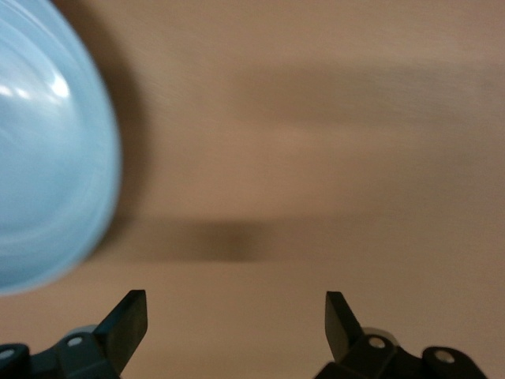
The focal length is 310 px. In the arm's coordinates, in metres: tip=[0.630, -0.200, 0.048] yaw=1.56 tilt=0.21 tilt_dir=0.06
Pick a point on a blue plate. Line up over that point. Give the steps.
Blue plate: at (60, 154)
Where the gripper would land: (238, 260)
Offset right in the picture ≈ -0.105 m
Offset up in the picture ≈ 0.079 m
Picture right, in the arm's axes = (cos(yaw), sin(yaw)) = (cos(1.56), sin(1.56)) = (0.011, 1.000)
Picture up, in the arm's axes = (-sin(yaw), cos(yaw)) = (-1.000, 0.011)
Move = offset right × picture right + offset up × picture up = -0.105 × (0.011, 1.000) + 0.079 × (-1.000, 0.011) = (-0.080, -0.104) m
Target = tip + move = (0.630, -0.200) + (-0.080, -0.104) = (0.550, -0.304) m
Length of the move = √((-0.080)² + (-0.104)²) = 0.131 m
Lined up before moving (within 0.02 m)? 0.131 ≥ 0.02, so no
